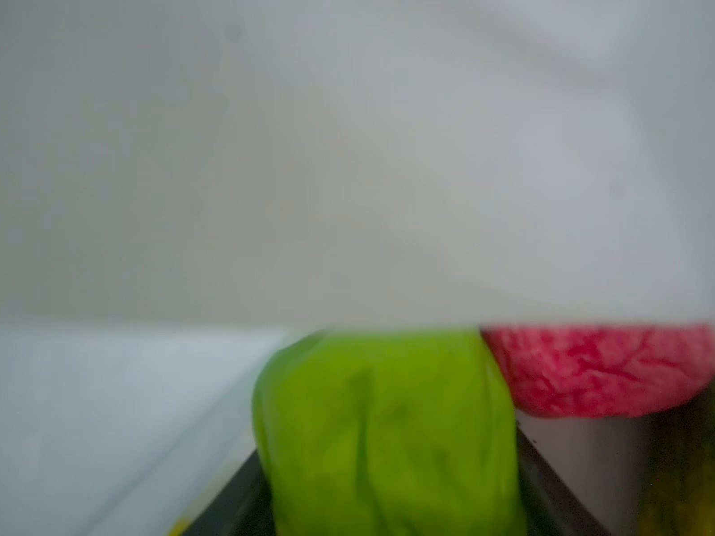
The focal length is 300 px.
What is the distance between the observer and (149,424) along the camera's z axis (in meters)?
0.14

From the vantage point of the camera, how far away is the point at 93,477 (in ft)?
0.46

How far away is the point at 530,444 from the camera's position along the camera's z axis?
0.07 m

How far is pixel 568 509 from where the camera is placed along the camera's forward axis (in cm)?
5.7

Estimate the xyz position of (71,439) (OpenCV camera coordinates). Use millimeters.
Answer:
(-127, 72, 151)

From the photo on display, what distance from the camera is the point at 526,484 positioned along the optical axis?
0.225ft

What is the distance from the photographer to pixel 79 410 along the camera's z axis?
156 millimetres

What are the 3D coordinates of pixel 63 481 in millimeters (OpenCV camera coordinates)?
(-123, 84, 144)

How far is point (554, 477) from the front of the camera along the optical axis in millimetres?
65

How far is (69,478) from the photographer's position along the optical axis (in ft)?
0.47

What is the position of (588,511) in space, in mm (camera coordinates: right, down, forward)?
(46, 46, 56)

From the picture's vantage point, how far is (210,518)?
65 millimetres
